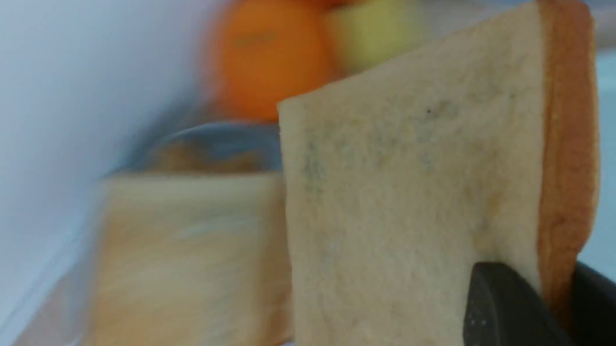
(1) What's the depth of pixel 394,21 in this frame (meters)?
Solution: roughly 0.311 m
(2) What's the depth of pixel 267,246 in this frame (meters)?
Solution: roughly 0.282 m
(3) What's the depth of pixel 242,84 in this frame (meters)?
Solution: roughly 0.298 m
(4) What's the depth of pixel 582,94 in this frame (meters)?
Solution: roughly 0.091 m
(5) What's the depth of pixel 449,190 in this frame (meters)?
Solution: roughly 0.120 m
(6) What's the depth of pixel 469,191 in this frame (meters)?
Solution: roughly 0.114 m
